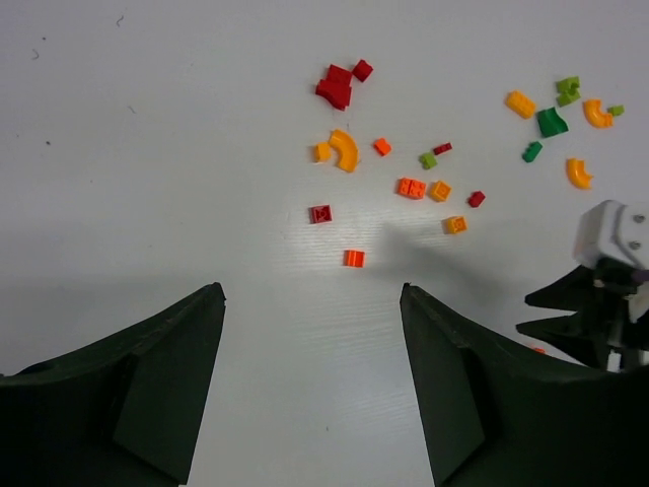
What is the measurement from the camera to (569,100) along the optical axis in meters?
0.454

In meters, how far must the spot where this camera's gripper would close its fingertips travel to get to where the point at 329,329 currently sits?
0.245

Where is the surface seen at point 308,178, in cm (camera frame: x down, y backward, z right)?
(-6.3, -38.2, -1.9)

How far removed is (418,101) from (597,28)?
0.268 m

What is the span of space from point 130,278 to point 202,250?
64 mm

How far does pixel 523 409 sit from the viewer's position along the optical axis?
0.189ft

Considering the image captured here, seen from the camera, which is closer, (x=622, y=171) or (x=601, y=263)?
(x=601, y=263)

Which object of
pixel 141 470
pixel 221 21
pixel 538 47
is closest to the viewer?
pixel 141 470

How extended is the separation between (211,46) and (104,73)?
0.094m

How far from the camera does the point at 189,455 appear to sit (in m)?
0.115

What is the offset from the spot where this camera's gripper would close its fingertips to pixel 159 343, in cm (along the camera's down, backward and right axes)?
(0.5, 5.5, -3.3)

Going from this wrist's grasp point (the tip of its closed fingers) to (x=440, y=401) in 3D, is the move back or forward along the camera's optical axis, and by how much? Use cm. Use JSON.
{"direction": "back", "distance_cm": 4.9}

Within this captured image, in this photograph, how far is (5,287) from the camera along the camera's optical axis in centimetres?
31.3

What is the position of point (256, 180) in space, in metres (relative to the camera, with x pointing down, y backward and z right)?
(-0.059, -0.368, -0.067)

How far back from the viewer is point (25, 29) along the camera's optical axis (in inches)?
12.58

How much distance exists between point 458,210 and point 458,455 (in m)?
0.366

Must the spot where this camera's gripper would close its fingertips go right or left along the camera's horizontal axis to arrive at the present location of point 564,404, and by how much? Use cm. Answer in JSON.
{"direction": "right", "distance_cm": 3.6}

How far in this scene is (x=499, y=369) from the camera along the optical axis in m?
0.068

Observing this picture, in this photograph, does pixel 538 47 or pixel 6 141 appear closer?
pixel 6 141

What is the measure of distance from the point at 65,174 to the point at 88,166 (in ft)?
0.061

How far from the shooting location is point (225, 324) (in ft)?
1.179

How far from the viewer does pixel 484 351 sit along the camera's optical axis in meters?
0.082

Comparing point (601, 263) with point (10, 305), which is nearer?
point (601, 263)

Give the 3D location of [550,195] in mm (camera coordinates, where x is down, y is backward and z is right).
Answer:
(-56, -458, 258)

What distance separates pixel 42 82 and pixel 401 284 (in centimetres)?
36.4

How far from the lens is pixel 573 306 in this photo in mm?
364

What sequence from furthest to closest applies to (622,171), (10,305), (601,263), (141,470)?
(622,171) → (10,305) → (601,263) → (141,470)
